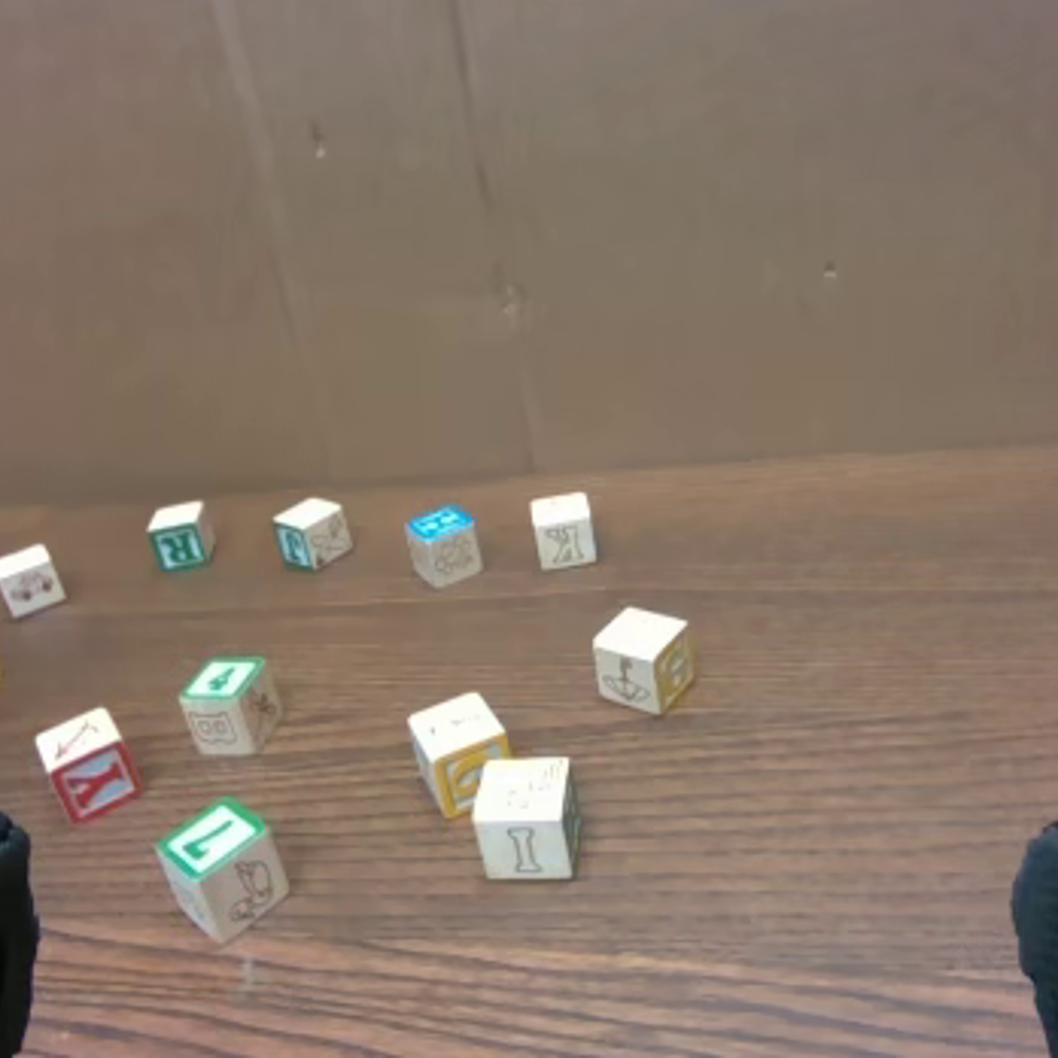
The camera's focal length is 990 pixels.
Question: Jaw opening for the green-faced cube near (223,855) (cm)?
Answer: 3.5 cm wide.

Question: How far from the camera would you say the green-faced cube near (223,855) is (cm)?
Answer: Around 32.8 cm.

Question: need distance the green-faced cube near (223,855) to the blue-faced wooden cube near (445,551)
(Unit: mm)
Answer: Around 226 mm, point to point.

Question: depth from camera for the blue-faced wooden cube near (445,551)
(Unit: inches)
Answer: The depth is 20.8 in.

